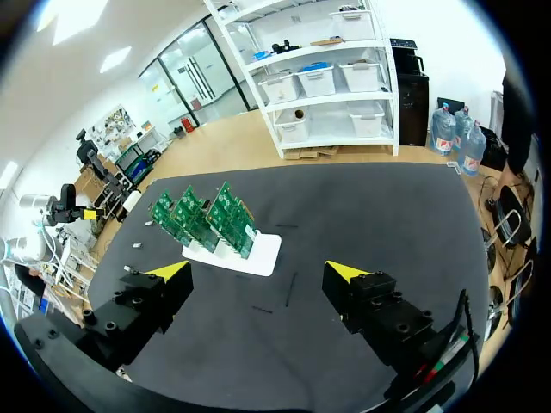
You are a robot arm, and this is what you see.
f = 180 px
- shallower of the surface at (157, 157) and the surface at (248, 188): surface at (248, 188)
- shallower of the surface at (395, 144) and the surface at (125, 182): surface at (395, 144)
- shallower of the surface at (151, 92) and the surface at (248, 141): surface at (248, 141)
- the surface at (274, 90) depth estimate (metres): 1.28
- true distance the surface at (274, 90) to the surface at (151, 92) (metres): 4.36
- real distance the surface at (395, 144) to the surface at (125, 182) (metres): 4.03
